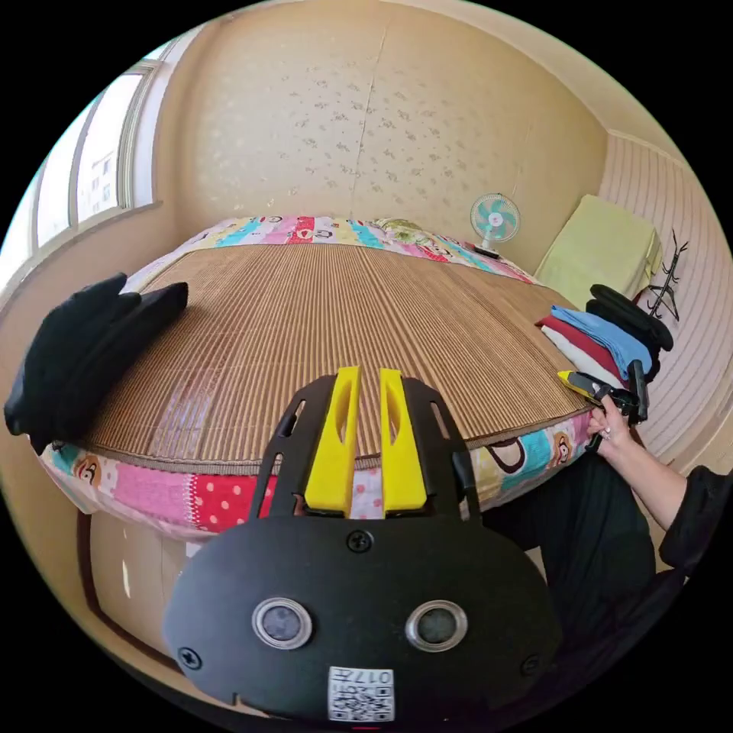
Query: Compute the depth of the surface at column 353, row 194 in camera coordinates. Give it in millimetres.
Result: 1083
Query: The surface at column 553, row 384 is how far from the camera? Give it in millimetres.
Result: 355
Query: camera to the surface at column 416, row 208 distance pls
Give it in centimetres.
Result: 117.5
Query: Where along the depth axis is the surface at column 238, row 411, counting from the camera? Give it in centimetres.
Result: 22.0
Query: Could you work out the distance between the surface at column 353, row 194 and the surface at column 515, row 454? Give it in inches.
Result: 60.7
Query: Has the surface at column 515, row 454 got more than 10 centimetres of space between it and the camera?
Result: yep
